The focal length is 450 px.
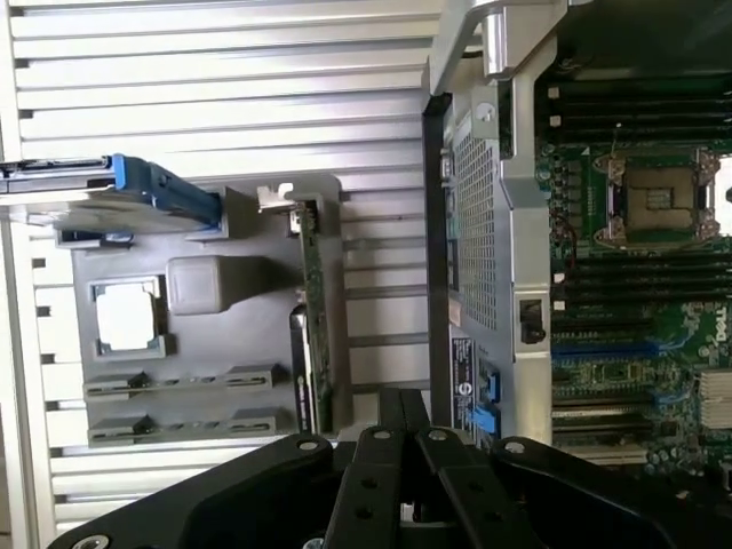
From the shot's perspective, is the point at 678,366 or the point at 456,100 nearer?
the point at 456,100

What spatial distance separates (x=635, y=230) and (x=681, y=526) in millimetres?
326

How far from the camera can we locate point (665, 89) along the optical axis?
34.4cm

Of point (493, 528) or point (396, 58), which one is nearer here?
point (493, 528)

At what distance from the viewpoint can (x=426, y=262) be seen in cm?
37.2

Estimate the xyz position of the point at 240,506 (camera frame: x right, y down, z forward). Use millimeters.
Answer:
(-24, 44, 87)

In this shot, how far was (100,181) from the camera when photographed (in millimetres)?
207

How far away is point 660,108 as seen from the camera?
0.34m

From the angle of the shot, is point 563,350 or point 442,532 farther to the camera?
point 563,350

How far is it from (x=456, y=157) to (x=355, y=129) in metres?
0.10

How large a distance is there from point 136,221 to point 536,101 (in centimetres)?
30.1

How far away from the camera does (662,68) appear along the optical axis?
13.08 inches

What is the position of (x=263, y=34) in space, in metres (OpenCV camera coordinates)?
(-0.083, -0.201, 0.367)

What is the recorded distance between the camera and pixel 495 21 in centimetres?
20.1

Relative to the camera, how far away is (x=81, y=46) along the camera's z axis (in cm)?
36.7

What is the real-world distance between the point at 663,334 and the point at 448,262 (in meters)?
0.18

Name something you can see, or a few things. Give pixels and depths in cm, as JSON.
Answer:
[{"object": "ram", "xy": [173, 426], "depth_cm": 35.9}]

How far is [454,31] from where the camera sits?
0.23 m
